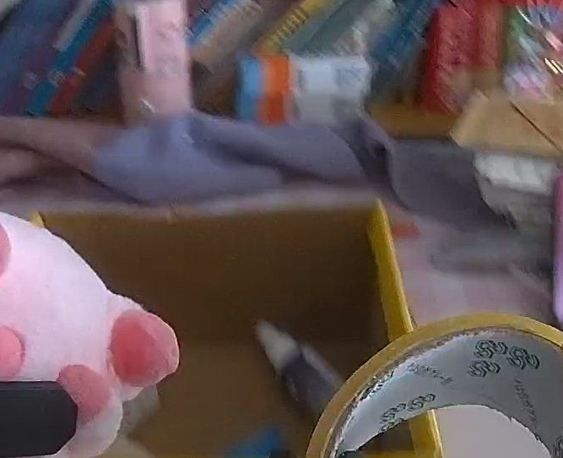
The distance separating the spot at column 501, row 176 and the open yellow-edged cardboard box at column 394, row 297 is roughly 28 cm.
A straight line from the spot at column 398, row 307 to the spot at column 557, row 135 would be 36 cm long.
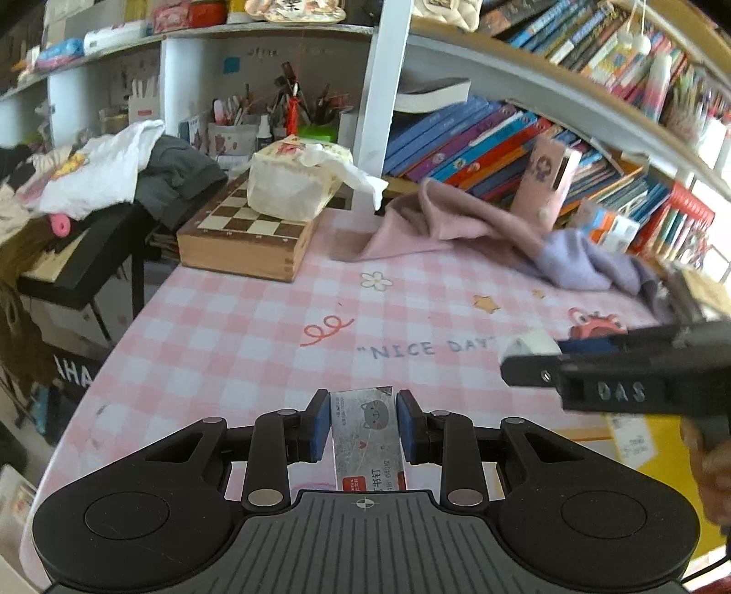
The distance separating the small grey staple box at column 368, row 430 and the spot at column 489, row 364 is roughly 25 cm.
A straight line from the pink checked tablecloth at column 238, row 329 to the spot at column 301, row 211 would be 15 cm long.
